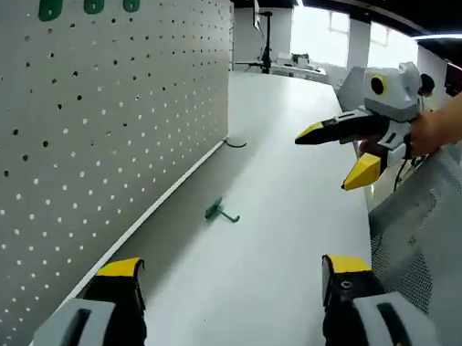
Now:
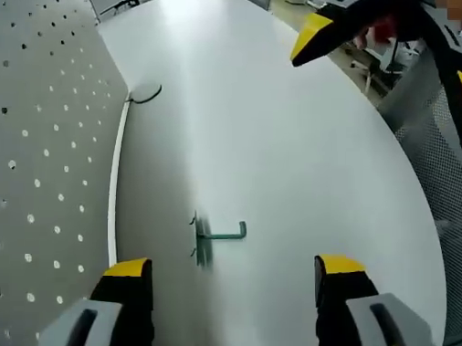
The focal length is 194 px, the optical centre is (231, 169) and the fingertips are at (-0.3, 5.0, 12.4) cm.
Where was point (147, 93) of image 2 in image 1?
[237, 143]
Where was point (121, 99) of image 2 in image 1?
[219, 137]
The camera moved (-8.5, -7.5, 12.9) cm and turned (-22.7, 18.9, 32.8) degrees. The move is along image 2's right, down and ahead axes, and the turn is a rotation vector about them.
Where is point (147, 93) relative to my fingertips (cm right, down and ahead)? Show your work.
Same point in image 1: (237, 143)
Lens distortion: too large to triangulate
Estimated depth ≈ 26.8 cm
Right of the camera ≈ -13.3 cm
Down from the camera ≈ -12.0 cm
From the fingertips = (right, down, depth) - fingertips = (-13.3, -12.0, 26.8) - (-0.3, 5.0, 12.4) = (-13.0, -17.0, 14.4) cm
Would closing now pinch that exact spot? no
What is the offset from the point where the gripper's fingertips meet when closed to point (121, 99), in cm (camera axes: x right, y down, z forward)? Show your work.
Same point in image 1: (219, 137)
Lens distortion: too large to triangulate
Estimated depth ≈ 24.1 cm
Right of the camera ≈ -16.4 cm
Down from the camera ≈ -10.4 cm
From the fingertips = (right, down, depth) - fingertips = (-16.4, -10.4, 24.1) - (-0.3, 5.0, 12.4) = (-16.1, -15.4, 11.7) cm
Would closing now pinch that exact spot? no
